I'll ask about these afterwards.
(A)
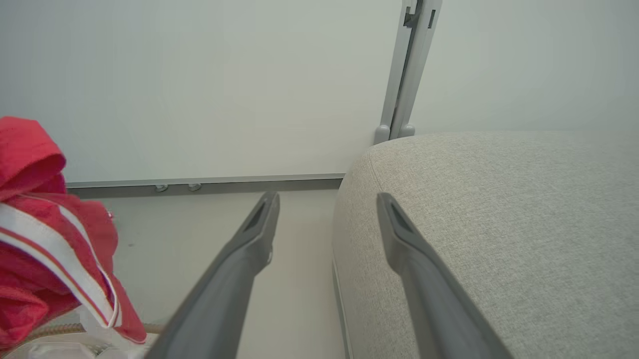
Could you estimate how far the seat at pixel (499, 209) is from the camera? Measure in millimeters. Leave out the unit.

237

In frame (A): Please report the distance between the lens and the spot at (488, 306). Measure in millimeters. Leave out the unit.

177

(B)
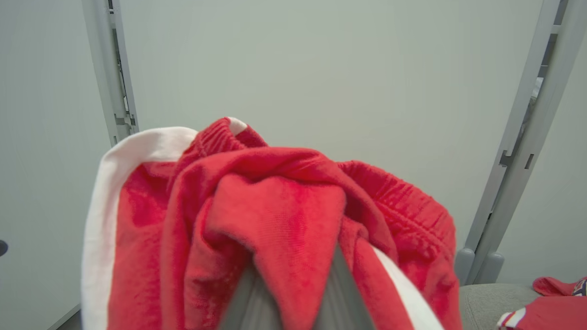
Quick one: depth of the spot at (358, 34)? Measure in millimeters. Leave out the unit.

525

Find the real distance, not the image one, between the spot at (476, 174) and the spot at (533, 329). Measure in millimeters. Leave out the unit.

407

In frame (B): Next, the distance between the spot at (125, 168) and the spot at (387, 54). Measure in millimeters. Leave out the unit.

550

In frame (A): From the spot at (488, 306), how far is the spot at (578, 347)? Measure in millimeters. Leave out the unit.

54

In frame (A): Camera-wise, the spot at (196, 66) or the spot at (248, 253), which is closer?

spot at (248, 253)

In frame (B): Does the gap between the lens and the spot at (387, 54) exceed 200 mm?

Yes.

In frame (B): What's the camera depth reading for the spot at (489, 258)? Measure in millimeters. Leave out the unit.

605

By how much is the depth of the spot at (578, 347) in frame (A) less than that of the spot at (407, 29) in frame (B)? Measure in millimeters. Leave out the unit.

360

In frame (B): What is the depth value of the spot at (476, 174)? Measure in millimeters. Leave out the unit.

567

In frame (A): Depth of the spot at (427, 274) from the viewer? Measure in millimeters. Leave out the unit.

69

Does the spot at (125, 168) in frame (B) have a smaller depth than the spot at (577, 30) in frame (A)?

Yes.

